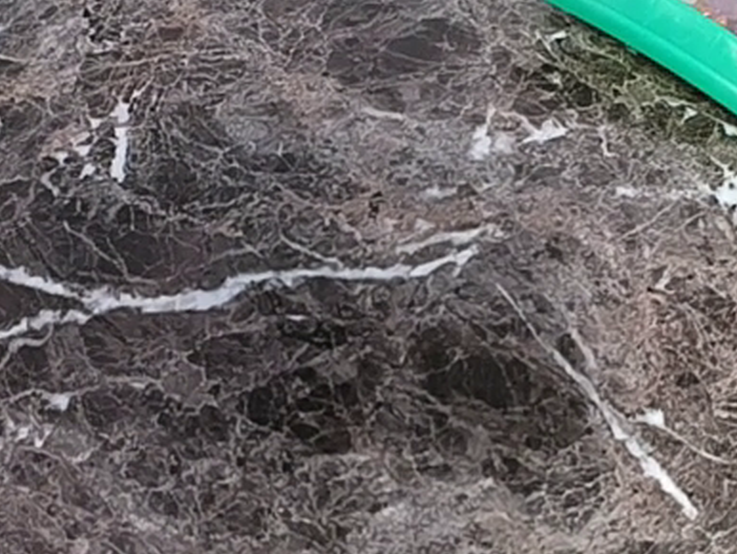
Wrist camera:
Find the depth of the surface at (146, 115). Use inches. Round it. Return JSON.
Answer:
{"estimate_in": 10}
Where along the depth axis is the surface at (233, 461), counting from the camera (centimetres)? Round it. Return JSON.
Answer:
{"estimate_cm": 22}
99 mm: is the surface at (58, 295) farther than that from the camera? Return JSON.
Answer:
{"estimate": true}
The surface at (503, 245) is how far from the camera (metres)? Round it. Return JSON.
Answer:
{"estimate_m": 0.25}
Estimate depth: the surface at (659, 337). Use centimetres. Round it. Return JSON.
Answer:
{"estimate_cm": 24}
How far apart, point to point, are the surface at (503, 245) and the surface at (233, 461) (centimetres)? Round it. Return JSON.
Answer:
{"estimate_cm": 13}
